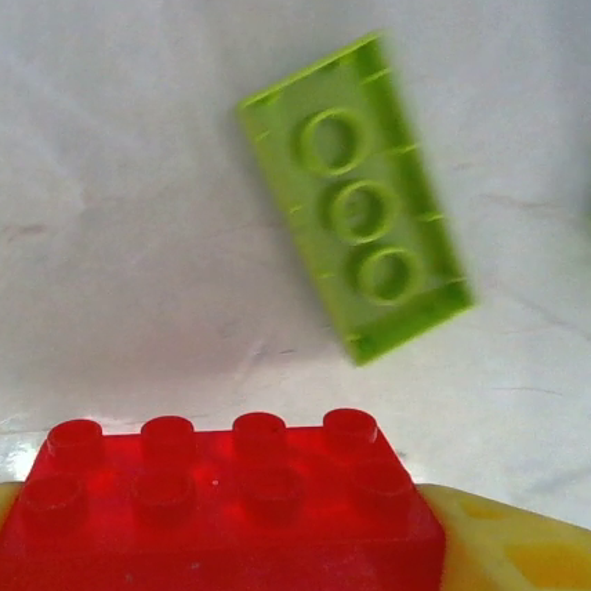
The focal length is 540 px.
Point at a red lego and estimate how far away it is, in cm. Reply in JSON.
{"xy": [265, 530], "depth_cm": 7.4}
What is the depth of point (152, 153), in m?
0.118
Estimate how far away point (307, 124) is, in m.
0.108
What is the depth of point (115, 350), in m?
0.128
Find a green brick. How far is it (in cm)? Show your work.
Pixel: (329, 130)
Opposite edges: (306, 69), (420, 331)
Apparent size = sqrt((420 - 306)^2 + (331 - 69)^2) = 286 px
True size ≈ 6.2 cm
Distance from the camera = focal length * true size / apparent size = 540 * 6.2 / 286 = 11.7 cm
